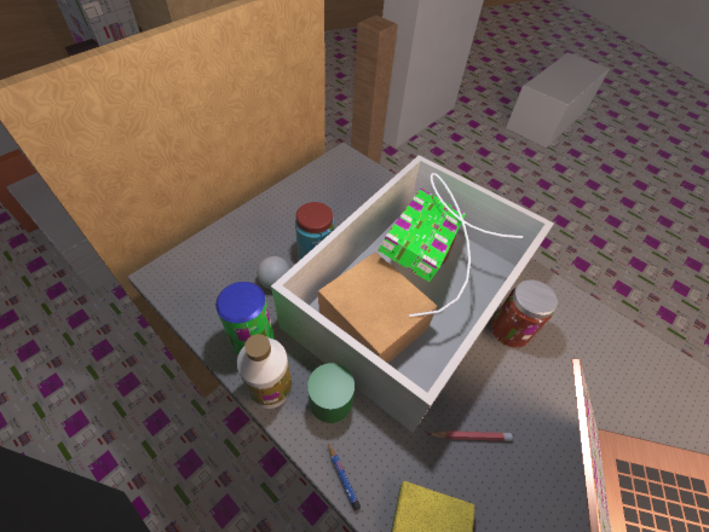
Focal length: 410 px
[request] How far back from the lens is the bottle at column 265, row 371, in inches?
[reply] 19.5
[request] Determine whether the jar at column 524, row 313 or pixel column 18, row 229 is closer to the camera.
[reply] jar at column 524, row 313
[request] Which is nearer to the camera, would you say: the box at column 422, row 235 or pixel column 304, row 64?
[reply] box at column 422, row 235
[request] depth from camera for the pen at column 344, row 479
Measure in inches.
[reply] 20.4
[request] Tell me the distance from the camera to pixel column 470, row 452. Measure in inches.
[reply] 21.9
[request] Work out how far pixel column 401, row 504 is from the camera's viewpoint. Measure in inches.
[reply] 19.4
[request] Taking depth into account, what's the distance between the box at column 422, row 235 and the pen at column 344, row 479, in inches?
[reply] 14.2
[request] Checking: how far is pixel column 486, row 475 from my camera right now, in inches?
[reply] 21.3
